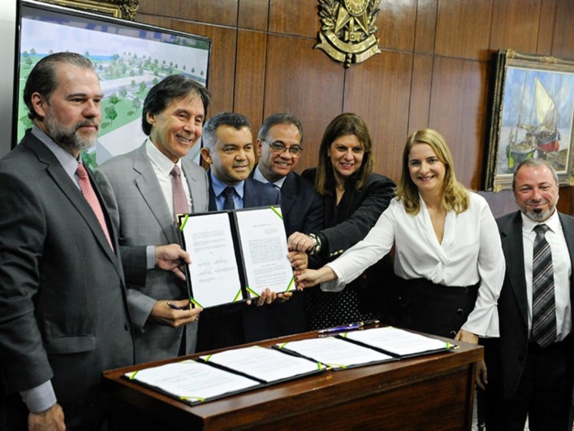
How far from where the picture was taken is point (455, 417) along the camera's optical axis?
8.79 feet

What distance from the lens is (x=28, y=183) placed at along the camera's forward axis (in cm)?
213

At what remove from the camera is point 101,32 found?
3215mm

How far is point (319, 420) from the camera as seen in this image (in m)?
2.19

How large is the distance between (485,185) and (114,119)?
12.2 feet

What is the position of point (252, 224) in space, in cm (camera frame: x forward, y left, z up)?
(279, 13, -3)

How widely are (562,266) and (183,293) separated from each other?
185 cm

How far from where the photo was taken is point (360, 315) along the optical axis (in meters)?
3.44

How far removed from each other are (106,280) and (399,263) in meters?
1.54

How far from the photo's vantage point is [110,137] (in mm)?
3334

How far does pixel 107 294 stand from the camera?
7.63ft

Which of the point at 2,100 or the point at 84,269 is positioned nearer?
the point at 84,269

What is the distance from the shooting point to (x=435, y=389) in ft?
8.44

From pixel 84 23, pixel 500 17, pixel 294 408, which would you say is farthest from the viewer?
pixel 500 17

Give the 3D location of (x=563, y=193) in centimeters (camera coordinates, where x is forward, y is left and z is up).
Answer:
(691, -260, 20)

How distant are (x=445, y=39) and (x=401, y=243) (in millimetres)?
2914

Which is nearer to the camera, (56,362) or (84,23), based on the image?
(56,362)

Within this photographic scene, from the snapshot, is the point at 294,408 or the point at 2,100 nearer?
the point at 294,408

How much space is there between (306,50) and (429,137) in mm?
1830

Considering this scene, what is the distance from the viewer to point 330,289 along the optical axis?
330 cm

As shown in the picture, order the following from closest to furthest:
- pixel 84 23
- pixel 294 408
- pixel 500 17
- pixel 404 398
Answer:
pixel 294 408 → pixel 404 398 → pixel 84 23 → pixel 500 17

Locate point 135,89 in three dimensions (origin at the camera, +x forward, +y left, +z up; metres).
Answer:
(3.48, 0.72, 0.59)

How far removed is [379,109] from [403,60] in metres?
0.43
